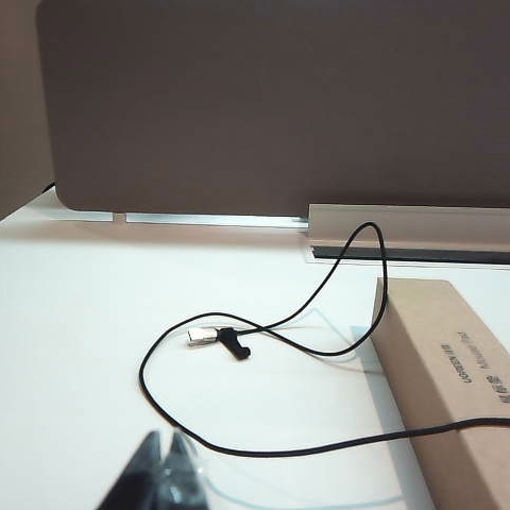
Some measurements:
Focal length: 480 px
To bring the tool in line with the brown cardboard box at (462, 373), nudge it right.
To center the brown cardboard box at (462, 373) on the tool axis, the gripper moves 6.9 inches right and 5.7 inches down.
